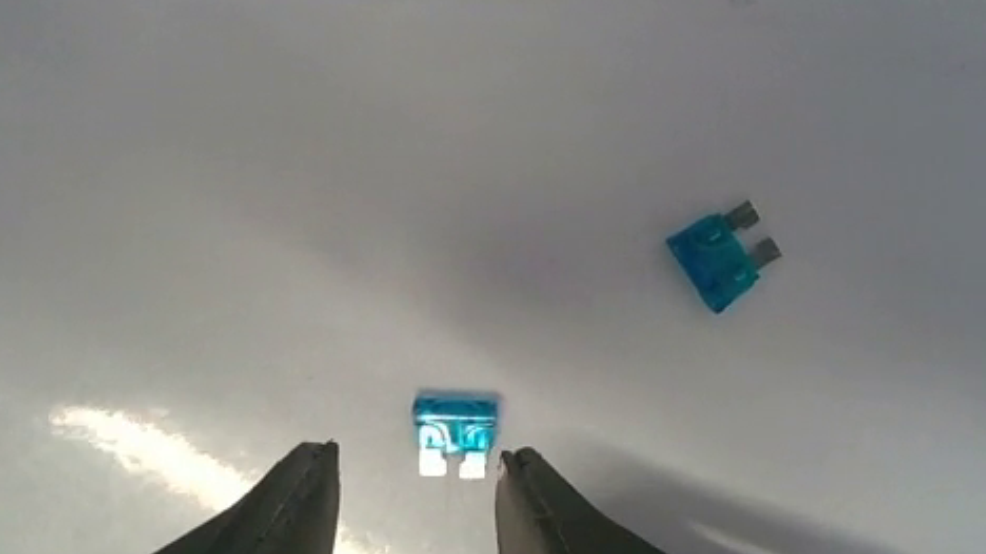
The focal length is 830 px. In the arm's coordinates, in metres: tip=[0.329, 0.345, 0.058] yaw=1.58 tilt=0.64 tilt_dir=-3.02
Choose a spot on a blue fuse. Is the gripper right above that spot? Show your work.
Blue fuse: pixel (456, 422)
Spot straight below the gripper: (423, 396)
Gap right in the picture ~ 0.008 m
Gap up in the picture ~ -0.006 m
Picture right, in the arm's axes = (cos(yaw), sin(yaw)) = (cos(1.58), sin(1.58)) = (-0.009, 1.000)
Picture up, in the arm's axes = (-sin(yaw), cos(yaw)) = (-1.000, -0.009)
Move = gap right * picture right + gap up * picture up = 0.008 * (-0.009, 1.000) + (-0.006) * (-1.000, -0.009) = (0.006, 0.008) m
New position = tip + move = (0.329, 0.345) + (0.006, 0.008) = (0.335, 0.353) m
Length of the move = sqrt(0.006**2 + 0.008**2) = 0.010 m
Lined up (within 0.02 m)? 0.010 < 0.02, so yes
